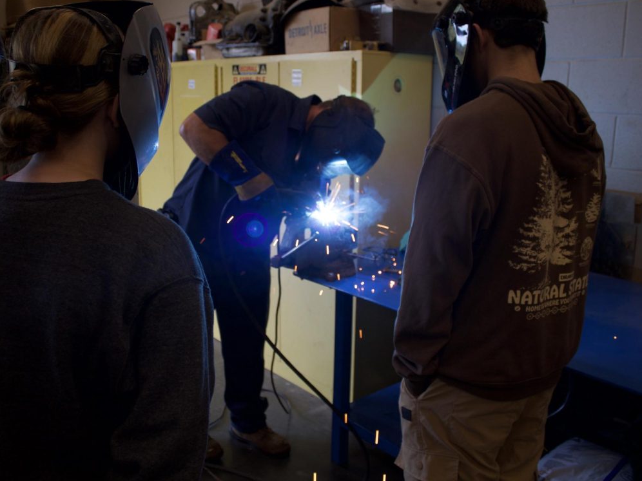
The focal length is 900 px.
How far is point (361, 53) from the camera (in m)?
3.21
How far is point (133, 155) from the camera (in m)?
1.85
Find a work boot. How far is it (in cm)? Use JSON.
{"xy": [265, 442], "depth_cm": 319.3}
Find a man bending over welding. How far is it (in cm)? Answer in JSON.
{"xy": [251, 208], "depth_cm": 292.0}
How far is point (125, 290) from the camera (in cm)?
170.6
